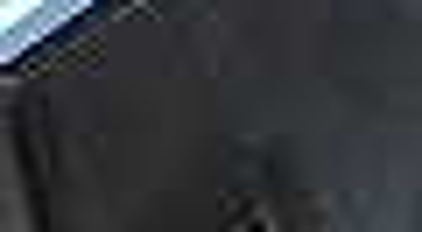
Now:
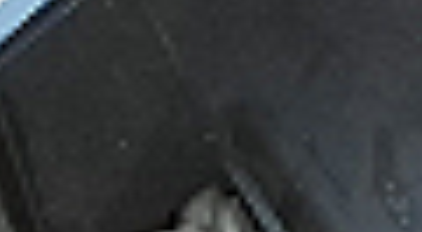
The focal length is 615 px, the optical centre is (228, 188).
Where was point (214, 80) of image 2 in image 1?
[254, 115]
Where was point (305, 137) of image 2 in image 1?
[340, 185]
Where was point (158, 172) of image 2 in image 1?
[186, 198]
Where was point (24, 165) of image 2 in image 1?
[53, 172]
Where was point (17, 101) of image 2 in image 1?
[53, 107]
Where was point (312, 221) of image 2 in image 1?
out of view
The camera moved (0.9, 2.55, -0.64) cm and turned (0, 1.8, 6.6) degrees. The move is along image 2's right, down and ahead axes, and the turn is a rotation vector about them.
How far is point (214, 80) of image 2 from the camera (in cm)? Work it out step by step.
Same point in image 1: (254, 115)
Lens distortion: small
Corrected for the turn = (254, 115) rotated by (0, -1.8, -6.6) degrees = (226, 114)
Shift in y = 114 - 80 = 34 px
Pixels from centre = 114 - 188 = -74 px
Depth = (focal length × move down - pixels from centre × move ahead) / shift = (615 × 2.55 - (-74) × (-0.64)) / 34 = (1568.25 - 47.36) / 34 = 1520.89 / 34 = 44.7 cm
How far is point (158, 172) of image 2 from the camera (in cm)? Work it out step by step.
Same point in image 1: (186, 198)
Lens distortion: small
Corrected for the turn = (186, 198) rotated by (0, -1.8, -6.6) degrees = (168, 204)
Shift in y = 204 - 172 = 32 px
Pixels from centre = 204 - 188 = 16 px
Depth = (focal length × move down - pixels from centre × move ahead) / shift = (615 × 2.55 - 16 × (-0.64)) / 32 = (1568.25 - (-10.24)) / 32 = 1578.49 / 32 = 49.3 cm
